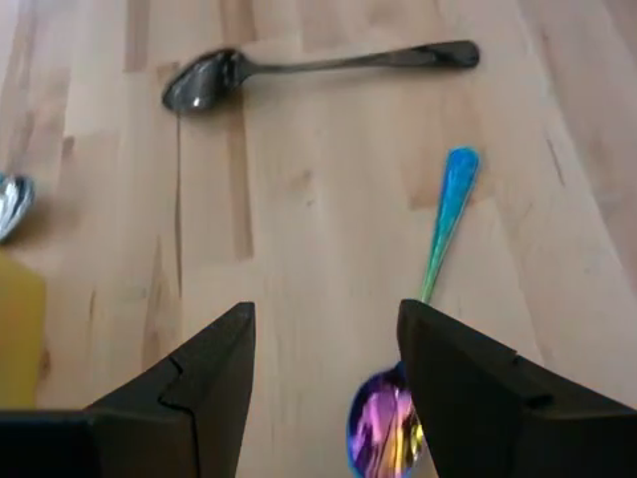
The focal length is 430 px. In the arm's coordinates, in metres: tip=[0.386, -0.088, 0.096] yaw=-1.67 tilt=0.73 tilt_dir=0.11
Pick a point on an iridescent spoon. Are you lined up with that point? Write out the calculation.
Iridescent spoon: pixel (382, 425)
Where the gripper would land if it went straight down: (351, 360)
Gap right in the image ≈ 0.013 m
Gap up in the image ≈ -0.029 m
Image right, in the arm's axes = (cos(yaw), sin(yaw)) = (cos(-1.67), sin(-1.67)) = (-0.099, -0.995)
Image up, in the arm's axes = (-sin(yaw), cos(yaw)) = (0.995, -0.099)
Move = gap right × image right + gap up × image up = 0.013 × (-0.099, -0.995) + (-0.029) × (0.995, -0.099) = (-0.030, -0.010) m
Target = tip + move = (0.386, -0.088) + (-0.030, -0.010) = (0.356, -0.098) m
Distance to move = √((-0.030)² + (-0.010)²) = 0.032 m
Lined up (within 0.02 m)? 0.032 ≥ 0.02, so no
